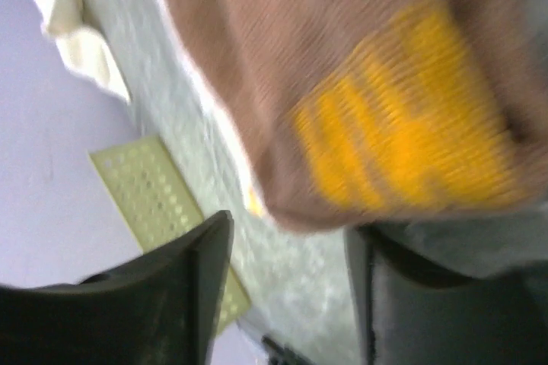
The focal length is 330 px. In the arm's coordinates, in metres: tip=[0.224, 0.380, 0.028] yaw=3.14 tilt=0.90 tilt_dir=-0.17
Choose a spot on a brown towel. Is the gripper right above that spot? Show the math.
Brown towel: pixel (466, 142)
Spot straight below the gripper: (328, 198)
Offset right in the picture ≈ 0.060 m
Offset up in the picture ≈ 0.077 m
Picture right, in the arm's axes = (cos(yaw), sin(yaw)) = (cos(3.14), sin(3.14)) = (-1.000, 0.002)
Picture up, in the arm's axes = (-sin(yaw), cos(yaw)) = (-0.002, -1.000)
Move = offset right × picture right + offset up × picture up = 0.060 × (-1.000, 0.002) + 0.077 × (-0.002, -1.000) = (-0.060, -0.077) m
Goal = tip + move = (0.224, 0.380) + (-0.060, -0.077) = (0.164, 0.303) m
Distance to move = √((-0.060)² + (-0.077)²) = 0.098 m
Lined up (within 0.02 m)? 0.098 ≥ 0.02, so no
